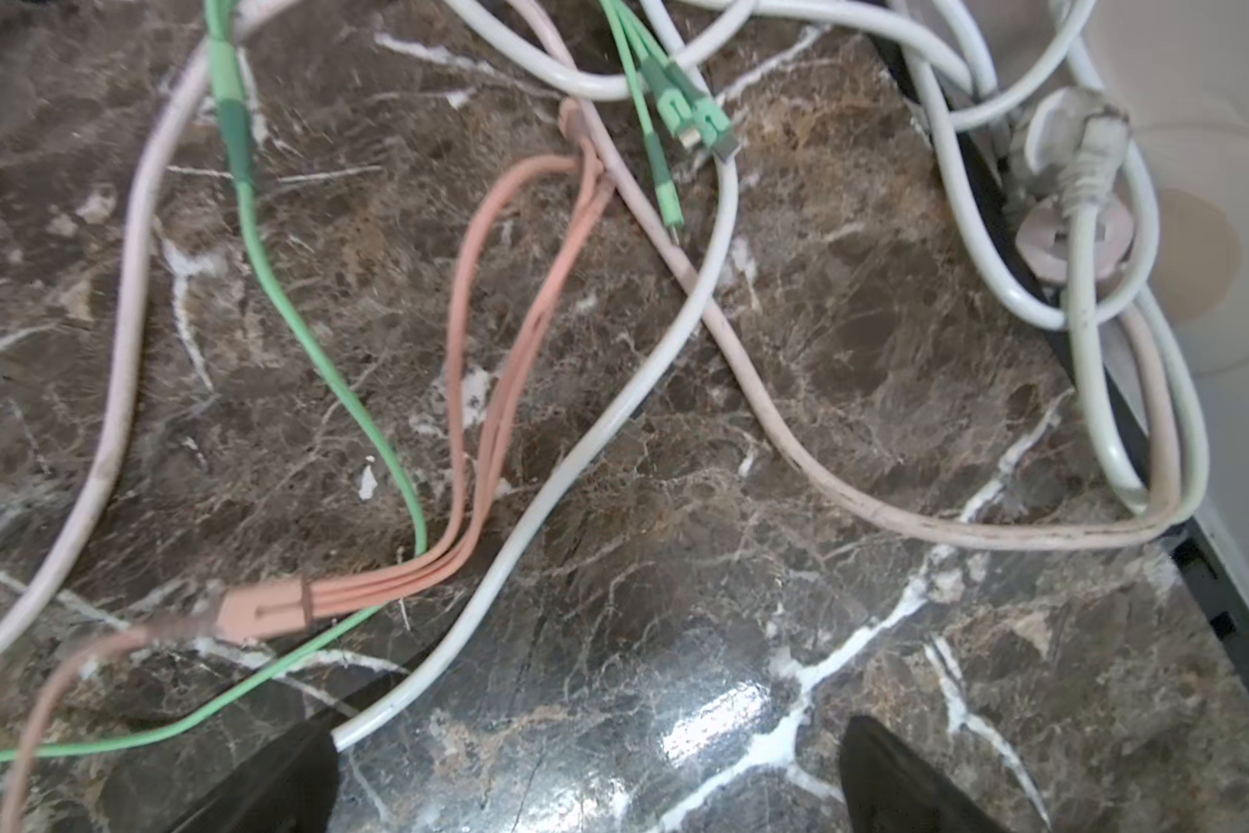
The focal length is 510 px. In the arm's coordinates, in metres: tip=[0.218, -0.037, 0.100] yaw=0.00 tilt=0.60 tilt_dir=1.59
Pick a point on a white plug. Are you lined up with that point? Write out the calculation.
White plug: at (1071, 142)
Spot straight below the gripper: (588, 638)
Error right in the image ≈ 0.184 m
Error up in the image ≈ 0.171 m
Image right, in the arm's axes = (cos(yaw), sin(yaw)) = (cos(0.00), sin(0.00)) = (1.000, 0.000)
Image up, in the arm's axes = (-sin(yaw), cos(yaw)) = (0.000, 1.000)
Move = error right × image right + error up × image up = 0.184 × (1.000, 0.000) + 0.171 × (0.000, 1.000) = (0.184, 0.171) m
Goal = tip + move = (0.218, -0.037) + (0.184, 0.171) = (0.402, 0.134) m
Distance to move = √(0.184² + 0.171²) = 0.251 m
Lined up (within 0.02 m)? 0.251 ≥ 0.02, so no
